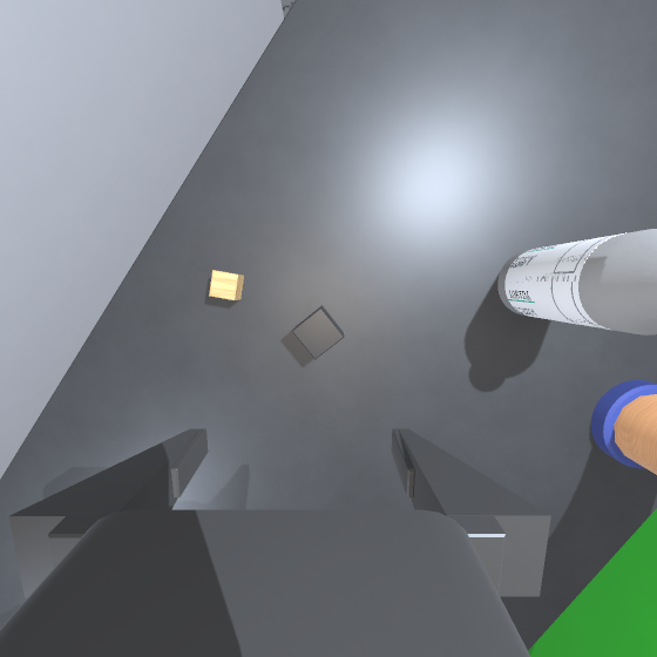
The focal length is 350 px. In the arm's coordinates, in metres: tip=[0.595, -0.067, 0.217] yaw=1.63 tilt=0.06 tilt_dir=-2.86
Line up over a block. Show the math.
Block: pixel (318, 332)
Spot straight below the gripper: (318, 346)
Error right in the picture ≈ 0.000 m
Error up in the picture ≈ 0.013 m
Picture right, in the arm's axes = (cos(yaw), sin(yaw)) = (cos(1.63), sin(1.63)) = (-0.059, 0.998)
Picture up, in the arm's axes = (-sin(yaw), cos(yaw)) = (-0.998, -0.059)
Move = error right × picture right + error up × picture up = 0.000 × (-0.059, 0.998) + 0.013 × (-0.998, -0.059) = (-0.013, -0.001) m
Goal = tip + move = (0.595, -0.067) + (-0.013, -0.001) = (0.582, -0.068) m
Distance to move = √((-0.013)² + (-0.001)²) = 0.013 m
Already lined up (within 0.02 m)? 0.013 < 0.02, so yes
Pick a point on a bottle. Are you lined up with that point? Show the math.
Bottle: pixel (588, 283)
Spot straight below the gripper: (318, 346)
Error right in the picture ≈ 0.181 m
Error up in the picture ≈ 0.059 m
Picture right, in the arm's axes = (cos(yaw), sin(yaw)) = (cos(1.63), sin(1.63)) = (-0.059, 0.998)
Picture up, in the arm's axes = (-sin(yaw), cos(yaw)) = (-0.998, -0.059)
Move = error right × picture right + error up × picture up = 0.181 × (-0.059, 0.998) + 0.059 × (-0.998, -0.059) = (-0.070, 0.177) m
Goal = tip + move = (0.595, -0.067) + (-0.070, 0.177) = (0.525, 0.110) m
Distance to move = √((-0.070)² + 0.177²) = 0.190 m
Lined up (within 0.02 m)? 0.190 ≥ 0.02, so no
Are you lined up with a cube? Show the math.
Cube: pixel (227, 285)
Spot straight below the gripper: (318, 346)
Error right in the picture ≈ -0.088 m
Error up in the picture ≈ 0.056 m
Picture right, in the arm's axes = (cos(yaw), sin(yaw)) = (cos(1.63), sin(1.63)) = (-0.059, 0.998)
Picture up, in the arm's axes = (-sin(yaw), cos(yaw)) = (-0.998, -0.059)
Move = error right × picture right + error up × picture up = -0.088 × (-0.059, 0.998) + 0.056 × (-0.998, -0.059) = (-0.051, -0.091) m
Goal = tip + move = (0.595, -0.067) + (-0.051, -0.091) = (0.544, -0.158) m
Distance to move = √((-0.051)² + (-0.091)²) = 0.104 m
Lined up (within 0.02 m)? 0.104 ≥ 0.02, so no
